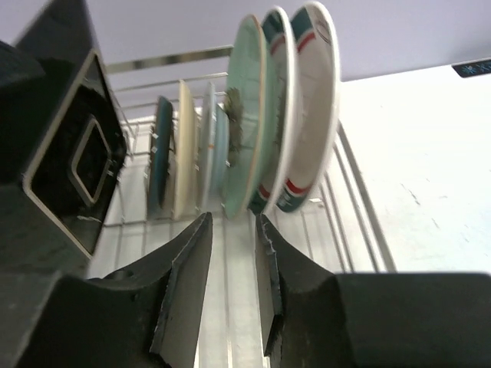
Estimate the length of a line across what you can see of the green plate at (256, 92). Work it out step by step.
Real size ≈ 15.6 cm
Edges: (248, 204), (254, 16)
Apparent size = sqrt((254 - 248)^2 + (204 - 16)^2) = 188 px
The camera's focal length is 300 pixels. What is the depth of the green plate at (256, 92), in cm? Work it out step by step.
Distance = focal length * real size / apparent size = 300 * 15.6 / 188 = 24.9 cm
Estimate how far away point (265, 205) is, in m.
0.26
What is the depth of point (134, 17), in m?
0.38
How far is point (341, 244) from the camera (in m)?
0.34
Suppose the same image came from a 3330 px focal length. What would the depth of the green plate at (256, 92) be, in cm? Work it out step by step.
Distance = focal length * real size / apparent size = 3330 * 15.6 / 188 = 276.3 cm
